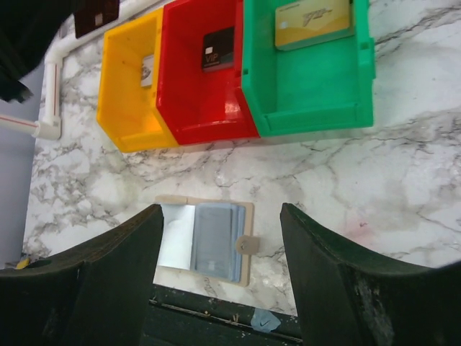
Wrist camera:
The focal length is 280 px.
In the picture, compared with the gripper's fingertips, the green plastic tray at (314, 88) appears higher.
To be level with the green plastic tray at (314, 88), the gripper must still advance 21.1 cm.
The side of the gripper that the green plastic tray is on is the right.
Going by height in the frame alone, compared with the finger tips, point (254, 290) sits lower.
